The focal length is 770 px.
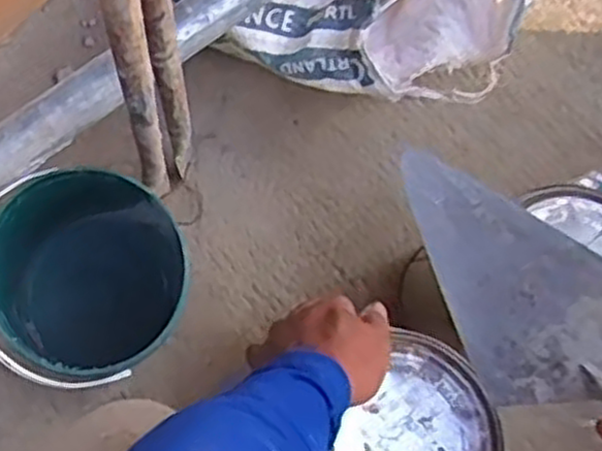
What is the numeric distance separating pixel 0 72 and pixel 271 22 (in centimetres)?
31.6

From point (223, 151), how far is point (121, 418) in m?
0.411

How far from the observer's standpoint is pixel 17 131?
0.609 meters

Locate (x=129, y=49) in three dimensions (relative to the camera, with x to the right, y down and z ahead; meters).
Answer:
(-0.098, -0.101, 0.423)

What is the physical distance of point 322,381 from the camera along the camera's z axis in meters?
0.527

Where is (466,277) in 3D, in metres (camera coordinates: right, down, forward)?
(0.128, 0.040, 0.660)

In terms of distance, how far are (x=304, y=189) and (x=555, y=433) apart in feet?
1.174

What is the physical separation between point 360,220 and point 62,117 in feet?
1.245

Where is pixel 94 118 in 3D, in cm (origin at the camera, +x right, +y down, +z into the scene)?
(-17.8, -9.2, 63.7)

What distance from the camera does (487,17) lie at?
0.902 m

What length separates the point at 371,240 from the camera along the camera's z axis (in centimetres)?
88.3

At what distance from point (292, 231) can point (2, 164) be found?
1.159ft

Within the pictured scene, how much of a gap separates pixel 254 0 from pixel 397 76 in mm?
245

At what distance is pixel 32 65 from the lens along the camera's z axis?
2.751 ft

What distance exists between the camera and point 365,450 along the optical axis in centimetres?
63.8

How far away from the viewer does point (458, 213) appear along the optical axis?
2.176 feet

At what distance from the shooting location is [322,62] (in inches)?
30.04

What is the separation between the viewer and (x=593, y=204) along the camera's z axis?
70.5 centimetres
